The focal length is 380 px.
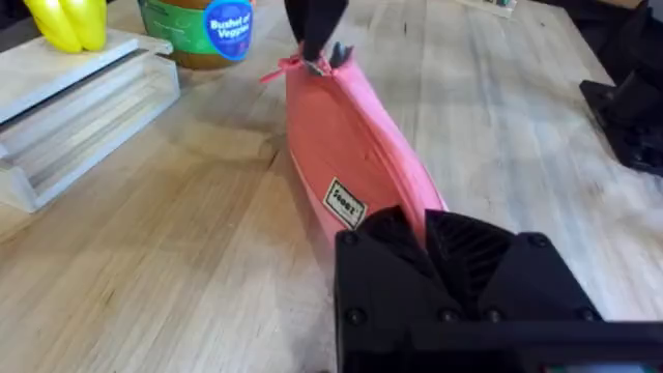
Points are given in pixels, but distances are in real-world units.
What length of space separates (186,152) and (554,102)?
18.30 inches

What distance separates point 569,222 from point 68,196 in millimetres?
425

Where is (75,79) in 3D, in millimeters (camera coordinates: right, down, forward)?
(-208, -91, 310)

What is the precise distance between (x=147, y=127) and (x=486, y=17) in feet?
2.027

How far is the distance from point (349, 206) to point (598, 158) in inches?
14.23

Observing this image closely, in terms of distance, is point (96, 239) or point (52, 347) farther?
point (96, 239)

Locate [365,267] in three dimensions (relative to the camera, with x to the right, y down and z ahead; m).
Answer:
(0.013, 0.027, 0.133)

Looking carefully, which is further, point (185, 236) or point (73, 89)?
point (73, 89)

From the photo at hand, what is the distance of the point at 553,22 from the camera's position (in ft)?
2.345

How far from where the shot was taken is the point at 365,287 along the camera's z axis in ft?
0.406

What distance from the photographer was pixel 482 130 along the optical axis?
429 mm

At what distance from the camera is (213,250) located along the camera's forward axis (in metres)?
0.274

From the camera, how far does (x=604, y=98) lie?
50.5 cm

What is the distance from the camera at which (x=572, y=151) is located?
0.427 meters

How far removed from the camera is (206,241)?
27.7cm

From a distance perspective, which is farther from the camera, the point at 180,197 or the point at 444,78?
the point at 444,78

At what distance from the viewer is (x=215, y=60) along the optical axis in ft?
1.451

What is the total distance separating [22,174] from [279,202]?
0.180m

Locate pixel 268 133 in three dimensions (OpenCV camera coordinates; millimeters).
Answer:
(-59, -56, 371)

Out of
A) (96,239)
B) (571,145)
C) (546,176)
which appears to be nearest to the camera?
(96,239)

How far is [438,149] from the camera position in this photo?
0.393m

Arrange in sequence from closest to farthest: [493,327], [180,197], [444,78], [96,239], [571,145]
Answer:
[493,327] < [96,239] < [180,197] < [571,145] < [444,78]

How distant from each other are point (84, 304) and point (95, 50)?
8.69 inches
